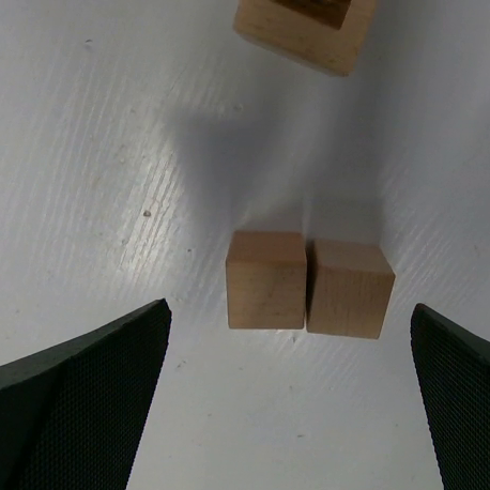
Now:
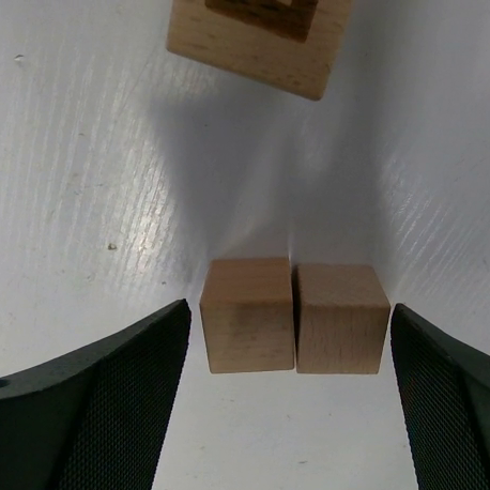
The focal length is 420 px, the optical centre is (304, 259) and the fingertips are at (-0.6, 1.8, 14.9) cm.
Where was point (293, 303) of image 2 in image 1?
[307, 267]
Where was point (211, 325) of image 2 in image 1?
[233, 281]
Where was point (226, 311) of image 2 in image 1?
[247, 268]
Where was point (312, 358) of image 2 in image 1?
[322, 318]
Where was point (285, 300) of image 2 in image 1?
[300, 262]
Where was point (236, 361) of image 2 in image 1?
[253, 317]
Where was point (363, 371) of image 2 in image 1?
[366, 335]
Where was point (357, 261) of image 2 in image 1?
[364, 241]
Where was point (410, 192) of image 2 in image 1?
[412, 179]
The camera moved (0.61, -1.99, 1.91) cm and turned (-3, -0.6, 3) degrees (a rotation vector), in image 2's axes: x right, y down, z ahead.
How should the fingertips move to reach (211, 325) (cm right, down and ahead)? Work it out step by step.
In image 1: (233, 281)
Lens distortion: small
Without the rotation = (233, 281) rotated by (3, 0.6, -3) degrees = (238, 263)
Disparity in y = 263 − 325 = -62 px
Pixels from centre = 263 − 259 = 4 px
Depth = (focal length × move down − pixels from centre × move ahead) / disparity = (420 × (-1.99) − 4 × 1.91) / (-62) = (-835.8 − 7.64) / (-62) = -843.44 / (-62) = 13.6 cm
Right of the camera = (x − centre x) × depth / focal length = (211 − 304) × 13.6 / 420 = -3.0 cm
Down from the camera = (y − centre y) × depth / focal length = (325 − 259) × 13.6 / 420 = 2.1 cm
From the fingertips = (right, down, depth) − fingertips = (-3.0, 2.1, 13.6) − (-0.6, 1.8, 14.9) = (-2.4, 0.3, -1.3) cm
Between the fingers? maybe
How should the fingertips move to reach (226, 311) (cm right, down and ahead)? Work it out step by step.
In image 1: (247, 268)
Lens distortion: small
Without the rotation = (247, 268) rotated by (3, 0.6, -3) degrees = (251, 249)
Disparity in y = 249 − 311 = -62 px
Pixels from centre = 249 − 259 = -10 px
Depth = (focal length × move down − pixels from centre × move ahead) / disparity = (420 × (-1.99) − (-10) × 1.91) / (-62) = (-835.8 − (-19.1)) / (-62) = -816.7 / (-62) = 13.2 cm
Right of the camera = (x − centre x) × depth / focal length = (226 − 304) × 13.2 / 420 = -2.5 cm
Down from the camera = (y − centre y) × depth / focal length = (311 − 259) × 13.2 / 420 = 1.6 cm
From the fingertips = (right, down, depth) − fingertips = (-2.5, 1.6, 13.2) − (-0.6, 1.8, 14.9) = (-1.9, -0.2, -1.7) cm
Between the fingers? maybe
